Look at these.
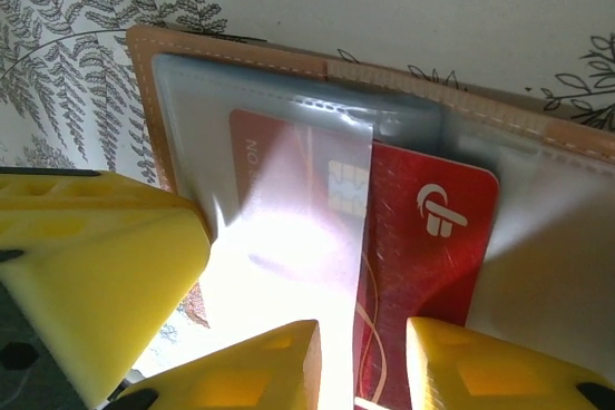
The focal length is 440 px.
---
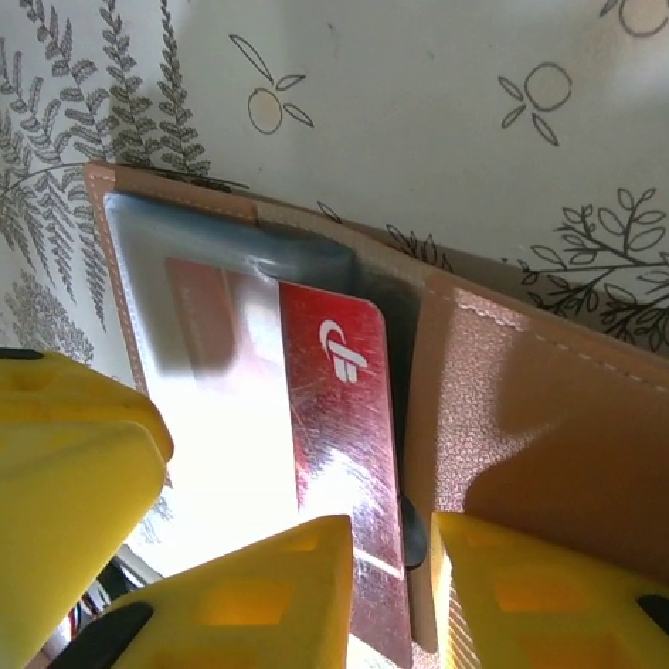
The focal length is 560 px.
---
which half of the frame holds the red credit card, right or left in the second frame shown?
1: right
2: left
2
